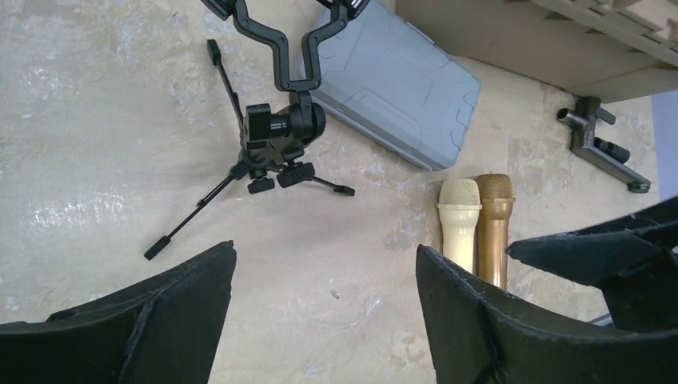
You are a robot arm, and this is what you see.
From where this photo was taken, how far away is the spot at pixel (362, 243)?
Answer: That's 37.7 cm.
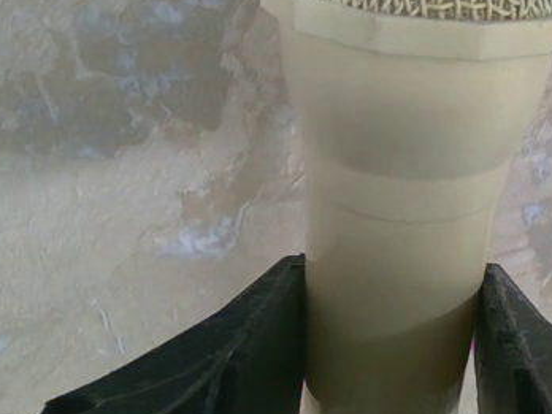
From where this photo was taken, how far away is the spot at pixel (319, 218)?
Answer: That's 11.6 cm.
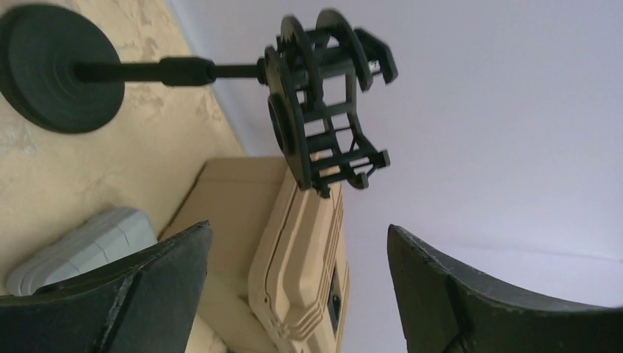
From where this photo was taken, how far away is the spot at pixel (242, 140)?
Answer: That's 63.4 cm.
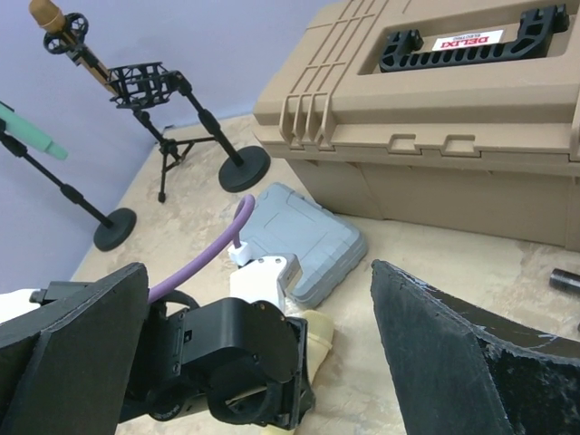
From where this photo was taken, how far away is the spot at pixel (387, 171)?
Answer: That's 44.0 cm.
